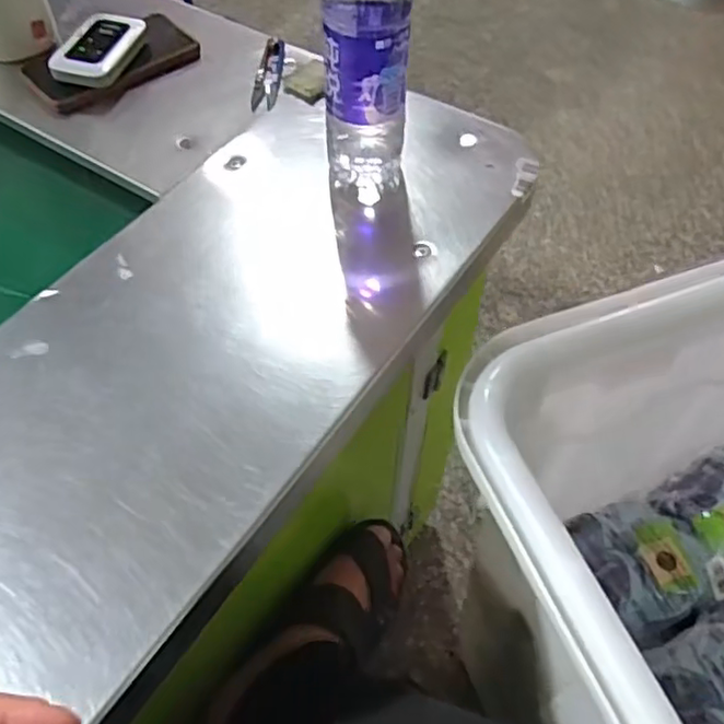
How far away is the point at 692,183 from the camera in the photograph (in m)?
1.640

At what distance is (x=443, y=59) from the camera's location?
6.294ft

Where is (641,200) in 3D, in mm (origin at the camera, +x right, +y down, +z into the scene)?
(646, -373, 1608)

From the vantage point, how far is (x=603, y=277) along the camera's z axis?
147.2 cm

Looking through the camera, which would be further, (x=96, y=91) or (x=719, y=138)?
(x=719, y=138)

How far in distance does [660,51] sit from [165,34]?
1711mm

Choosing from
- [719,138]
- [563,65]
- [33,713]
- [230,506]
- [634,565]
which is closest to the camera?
[33,713]

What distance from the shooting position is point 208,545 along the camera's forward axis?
0.394 metres

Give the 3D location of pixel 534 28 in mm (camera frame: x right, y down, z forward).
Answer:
(504, -974, 2034)

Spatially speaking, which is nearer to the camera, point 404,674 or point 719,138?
point 404,674

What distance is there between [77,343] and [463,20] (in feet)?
6.302

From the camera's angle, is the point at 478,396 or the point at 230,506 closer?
the point at 230,506

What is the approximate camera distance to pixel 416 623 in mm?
1029

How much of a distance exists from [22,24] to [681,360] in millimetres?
693

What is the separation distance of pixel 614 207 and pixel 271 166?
1211 mm

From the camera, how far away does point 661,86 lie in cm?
186.4

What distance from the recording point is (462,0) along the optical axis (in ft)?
6.897

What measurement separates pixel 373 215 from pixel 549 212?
1.094 m

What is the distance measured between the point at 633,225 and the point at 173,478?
1.408 m

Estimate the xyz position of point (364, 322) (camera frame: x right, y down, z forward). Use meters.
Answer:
(0.002, -0.028, 0.485)

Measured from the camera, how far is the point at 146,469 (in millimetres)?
419

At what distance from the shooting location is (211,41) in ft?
2.268

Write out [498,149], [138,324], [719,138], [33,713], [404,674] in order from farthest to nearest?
[719,138], [404,674], [498,149], [138,324], [33,713]
